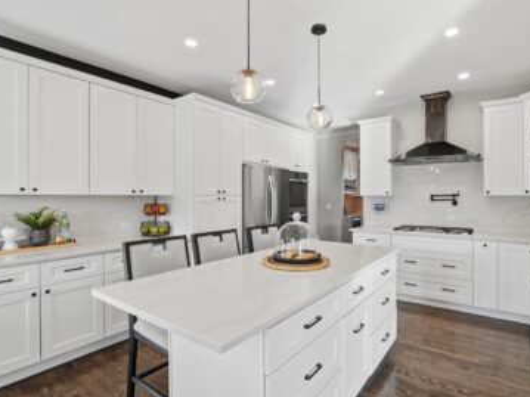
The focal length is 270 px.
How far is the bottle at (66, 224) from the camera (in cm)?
264.5
